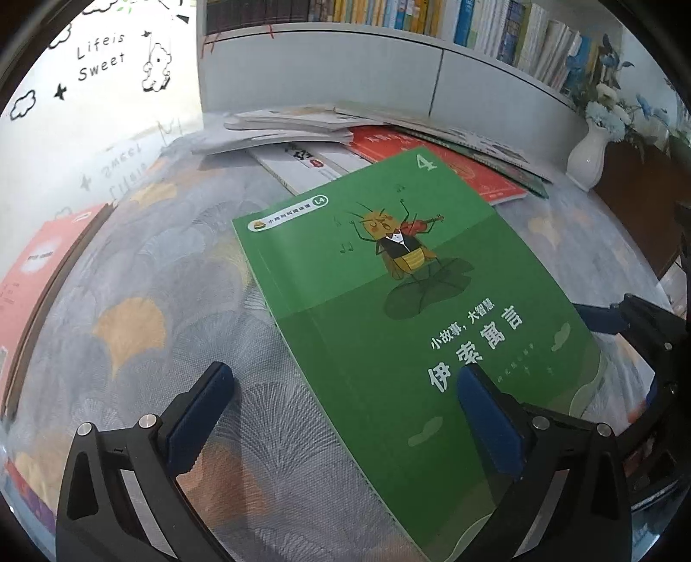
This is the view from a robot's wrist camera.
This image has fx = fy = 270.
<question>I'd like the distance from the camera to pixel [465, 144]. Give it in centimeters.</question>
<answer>32.9cm or so.</answer>
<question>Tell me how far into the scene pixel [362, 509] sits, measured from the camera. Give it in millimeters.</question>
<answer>Looks like 80mm.</answer>
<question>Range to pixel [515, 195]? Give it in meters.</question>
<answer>It's about 0.244m away.</answer>
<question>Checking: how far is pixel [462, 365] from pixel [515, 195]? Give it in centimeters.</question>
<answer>Looks like 23.6cm.</answer>
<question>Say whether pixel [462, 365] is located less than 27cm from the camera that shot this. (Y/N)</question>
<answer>Y</answer>
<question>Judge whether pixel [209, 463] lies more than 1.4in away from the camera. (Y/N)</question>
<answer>Y</answer>
